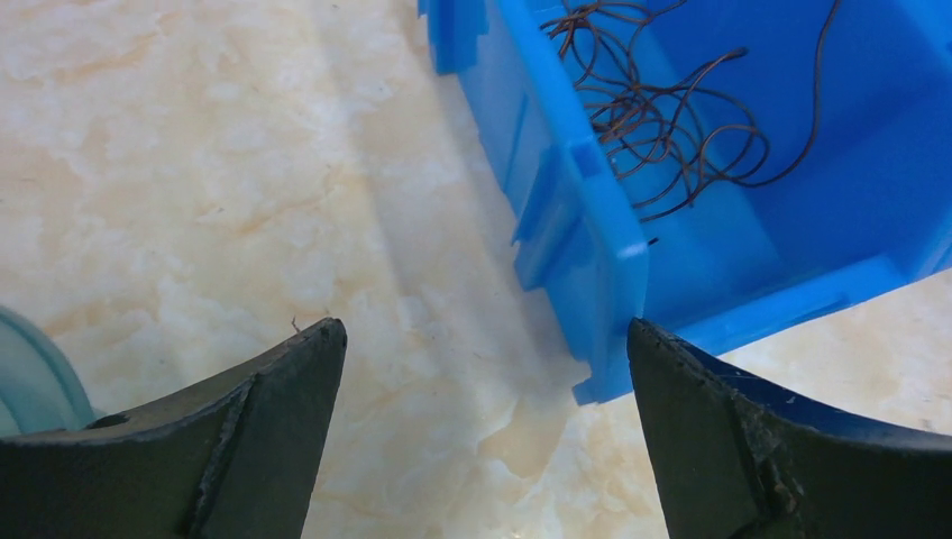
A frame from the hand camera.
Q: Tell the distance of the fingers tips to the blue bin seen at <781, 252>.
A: ~19.2 cm.
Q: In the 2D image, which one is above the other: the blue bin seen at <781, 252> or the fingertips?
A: The blue bin seen at <781, 252>.
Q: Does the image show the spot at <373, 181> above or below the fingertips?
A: Above.
